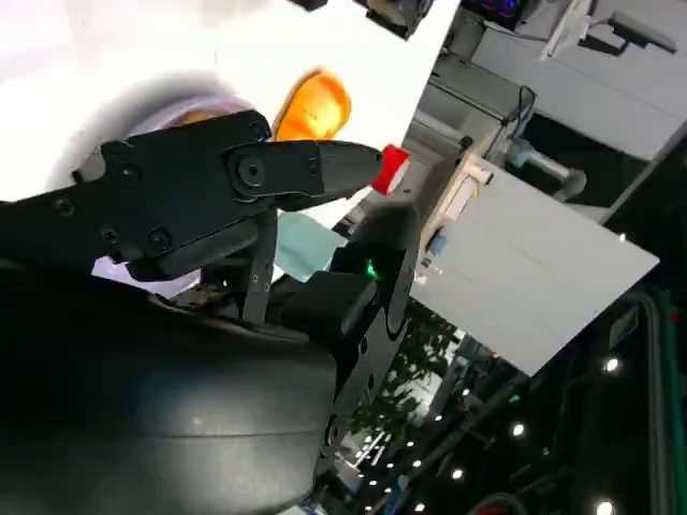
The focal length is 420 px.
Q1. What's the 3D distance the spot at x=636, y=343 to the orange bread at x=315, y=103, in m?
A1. 3.654m

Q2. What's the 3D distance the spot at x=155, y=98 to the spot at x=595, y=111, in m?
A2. 2.803m

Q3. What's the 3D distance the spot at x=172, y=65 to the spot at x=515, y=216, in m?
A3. 1.971m

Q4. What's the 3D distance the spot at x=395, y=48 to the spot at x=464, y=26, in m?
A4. 2.086m

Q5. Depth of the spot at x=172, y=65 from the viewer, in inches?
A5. 10.7in

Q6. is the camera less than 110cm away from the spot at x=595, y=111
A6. nope

